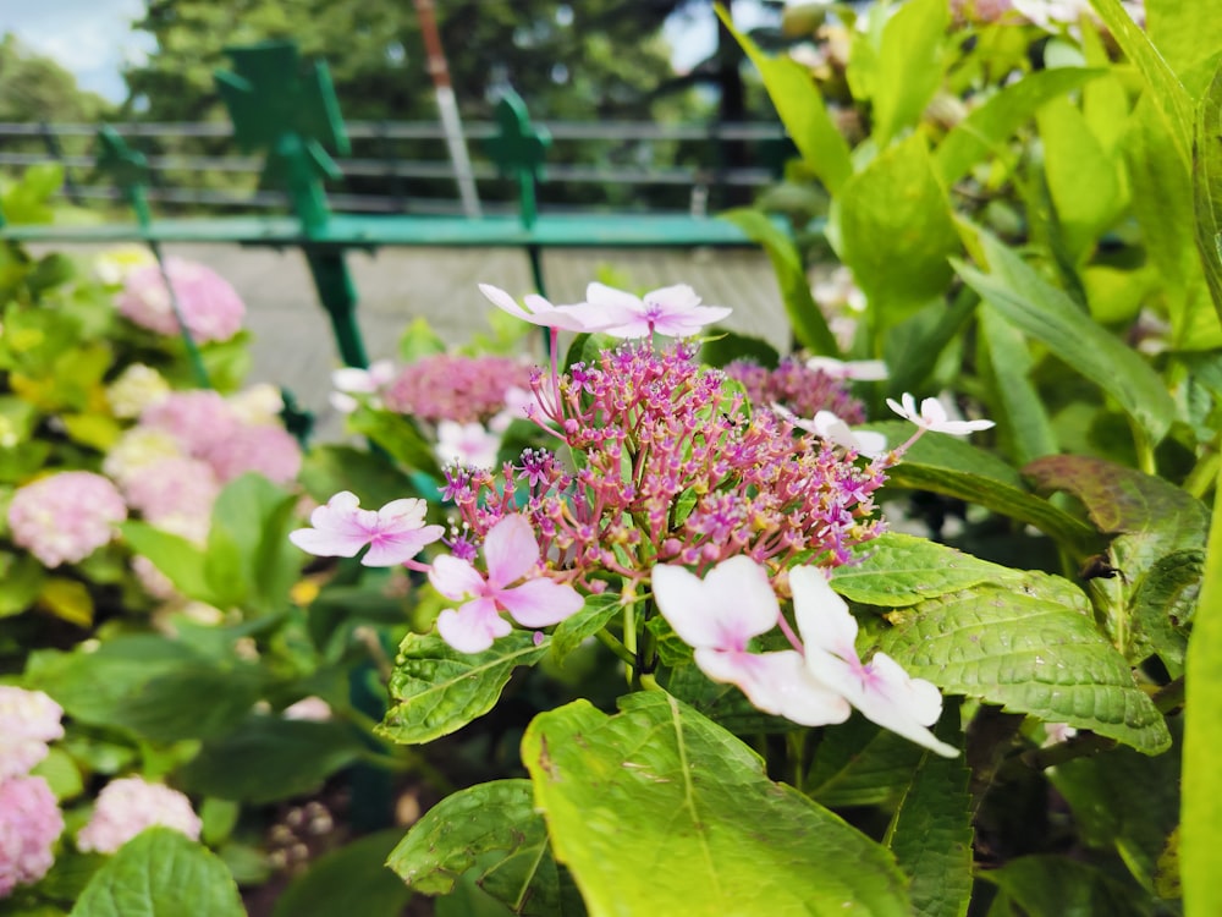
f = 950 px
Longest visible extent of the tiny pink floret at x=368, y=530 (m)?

Roughly 0.028 m.

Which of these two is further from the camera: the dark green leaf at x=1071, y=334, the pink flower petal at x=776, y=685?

The dark green leaf is the farther one.

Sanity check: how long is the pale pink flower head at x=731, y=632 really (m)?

Around 0.034 m, longest side.

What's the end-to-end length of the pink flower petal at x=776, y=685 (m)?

It measures roughly 0.025 m.

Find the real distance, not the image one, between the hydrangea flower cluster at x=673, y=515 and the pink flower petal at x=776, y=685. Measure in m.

Best guess: 0.047 m.

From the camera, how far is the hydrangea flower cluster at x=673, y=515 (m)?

Looks like 0.184 m.

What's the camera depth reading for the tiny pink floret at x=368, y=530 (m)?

Depth: 0.175 m.

